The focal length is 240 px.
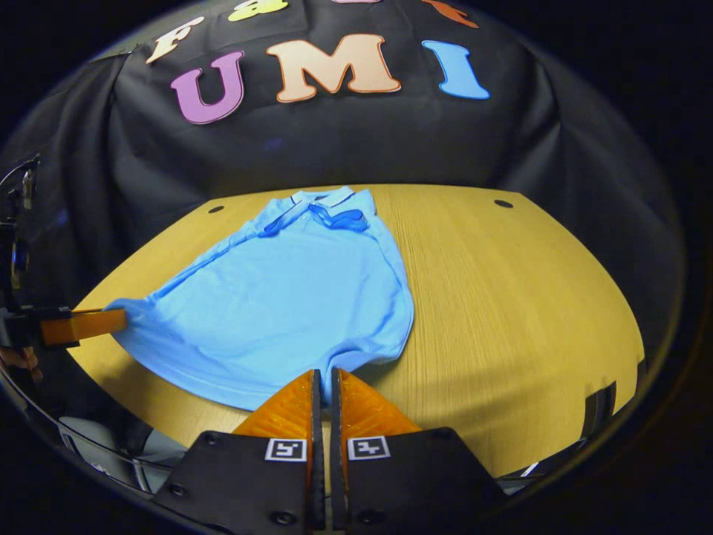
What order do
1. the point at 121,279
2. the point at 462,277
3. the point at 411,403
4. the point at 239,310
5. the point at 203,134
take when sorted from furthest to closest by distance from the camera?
the point at 203,134 → the point at 121,279 → the point at 462,277 → the point at 239,310 → the point at 411,403

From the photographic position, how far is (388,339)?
0.716 feet

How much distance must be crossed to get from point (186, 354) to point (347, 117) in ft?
2.355

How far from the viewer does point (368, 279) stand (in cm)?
31.0

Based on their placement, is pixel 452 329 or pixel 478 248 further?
pixel 478 248

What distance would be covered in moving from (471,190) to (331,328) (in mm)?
633

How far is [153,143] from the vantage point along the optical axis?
49.8 centimetres

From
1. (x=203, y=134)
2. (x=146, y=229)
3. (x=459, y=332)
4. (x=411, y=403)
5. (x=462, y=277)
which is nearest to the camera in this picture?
(x=411, y=403)

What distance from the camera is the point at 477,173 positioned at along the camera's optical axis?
0.648m

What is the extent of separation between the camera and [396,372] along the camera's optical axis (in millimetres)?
194

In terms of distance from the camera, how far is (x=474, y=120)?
0.528 metres

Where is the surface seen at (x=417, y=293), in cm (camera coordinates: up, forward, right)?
(-3.5, 28.3, 7.5)

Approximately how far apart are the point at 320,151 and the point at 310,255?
458 mm

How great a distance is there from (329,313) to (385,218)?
294 mm

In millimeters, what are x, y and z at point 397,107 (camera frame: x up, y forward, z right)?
(517, 530, 138)

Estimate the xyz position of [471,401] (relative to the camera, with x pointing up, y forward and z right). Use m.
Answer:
(-0.129, 0.159, 0.105)

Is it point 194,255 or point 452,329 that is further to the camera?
point 194,255

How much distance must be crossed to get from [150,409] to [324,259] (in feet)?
1.082

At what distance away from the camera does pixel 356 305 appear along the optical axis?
271 mm

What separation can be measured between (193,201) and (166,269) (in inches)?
19.62

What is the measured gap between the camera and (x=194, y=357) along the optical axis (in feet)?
0.638

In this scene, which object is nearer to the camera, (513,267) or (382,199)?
(513,267)

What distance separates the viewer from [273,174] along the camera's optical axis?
0.685 metres
